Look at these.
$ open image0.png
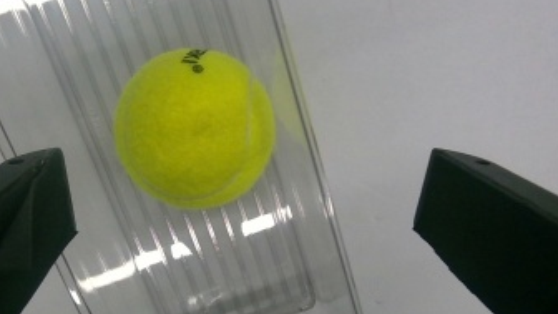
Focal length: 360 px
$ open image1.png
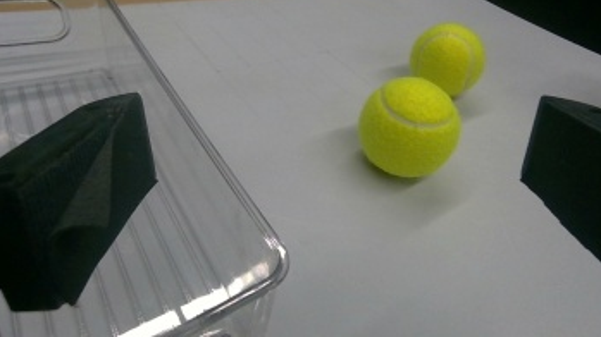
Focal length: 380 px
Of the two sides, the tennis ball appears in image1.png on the right.
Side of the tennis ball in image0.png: left.
